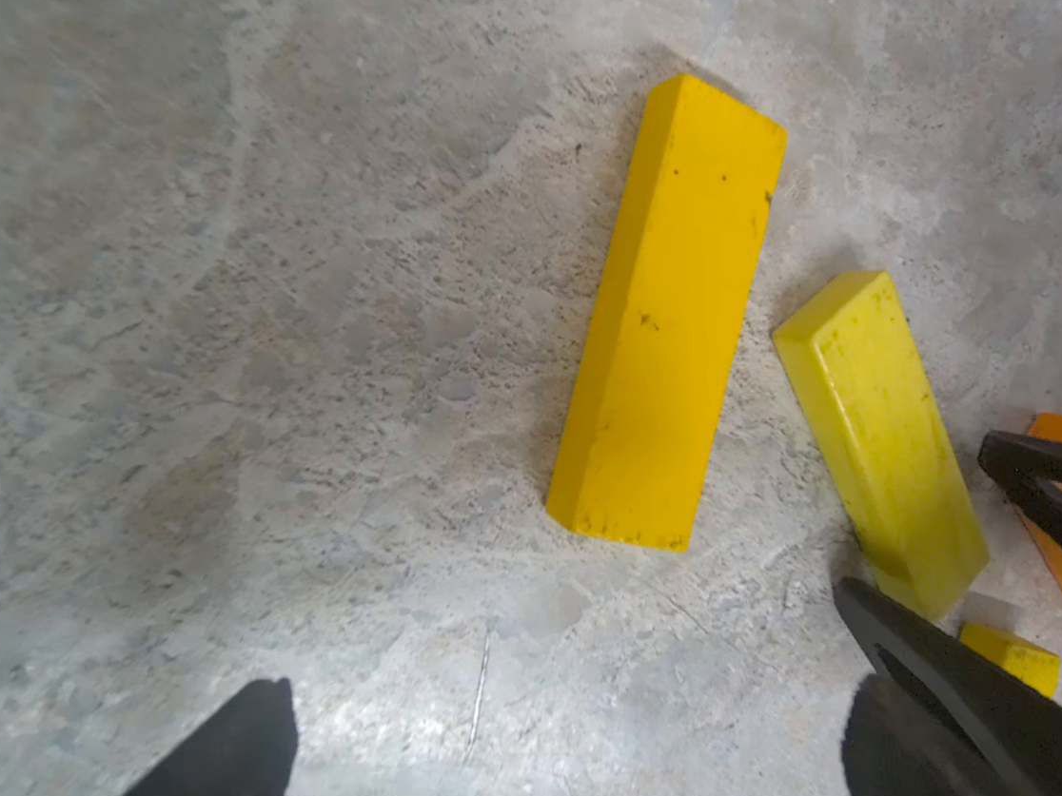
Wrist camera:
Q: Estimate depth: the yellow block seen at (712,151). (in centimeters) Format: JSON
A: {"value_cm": 12.9}
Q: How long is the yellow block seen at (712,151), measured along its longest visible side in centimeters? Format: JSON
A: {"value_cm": 8.6}
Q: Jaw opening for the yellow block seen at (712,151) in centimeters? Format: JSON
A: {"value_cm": 3.1}
